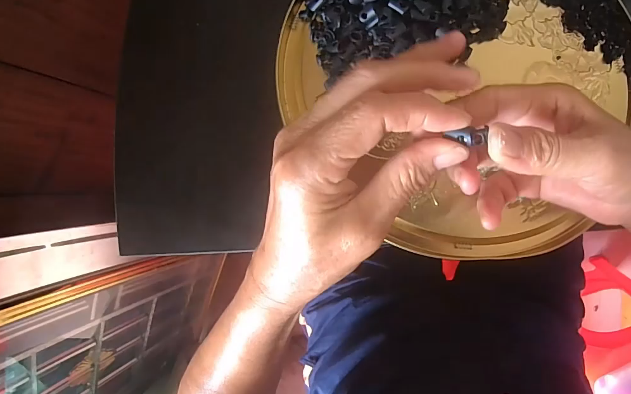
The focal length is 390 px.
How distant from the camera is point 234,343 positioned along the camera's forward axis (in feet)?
0.81

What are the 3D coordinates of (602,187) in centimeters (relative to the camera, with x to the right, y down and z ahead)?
(14.2, -0.8, 15.7)

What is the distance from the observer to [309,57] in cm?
28.9

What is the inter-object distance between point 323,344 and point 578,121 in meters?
0.38

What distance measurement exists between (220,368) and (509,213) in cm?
24.5

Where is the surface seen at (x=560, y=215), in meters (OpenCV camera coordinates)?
(0.183, 0.011, 0.252)

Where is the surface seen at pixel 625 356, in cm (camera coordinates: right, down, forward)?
(51.5, 26.9, 46.4)

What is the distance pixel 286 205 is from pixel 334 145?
3.6cm

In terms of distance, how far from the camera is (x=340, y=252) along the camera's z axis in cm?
18.3

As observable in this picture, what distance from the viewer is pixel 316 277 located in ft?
0.64

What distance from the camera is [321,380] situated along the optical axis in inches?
15.74

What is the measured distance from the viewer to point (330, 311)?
46.6 centimetres

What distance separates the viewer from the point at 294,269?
0.20 metres

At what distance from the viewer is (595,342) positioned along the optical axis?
0.49 m

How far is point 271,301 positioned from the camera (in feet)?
0.71
